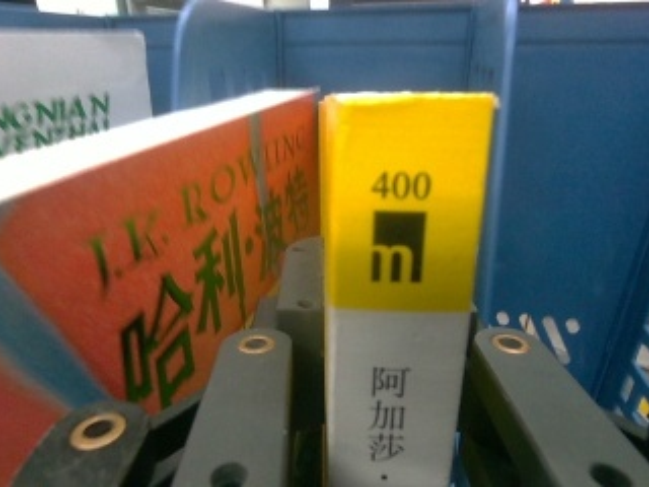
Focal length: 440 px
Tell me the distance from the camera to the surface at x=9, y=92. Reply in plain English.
The range from the camera to the surface at x=9, y=92 is 12.4 centimetres.
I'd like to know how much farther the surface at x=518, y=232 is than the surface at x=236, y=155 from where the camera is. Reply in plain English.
The range offset of the surface at x=518, y=232 beyond the surface at x=236, y=155 is 9.7 centimetres.
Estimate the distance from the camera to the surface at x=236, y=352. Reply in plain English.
In this image, the depth of the surface at x=236, y=352 is roughly 6.8 centimetres.
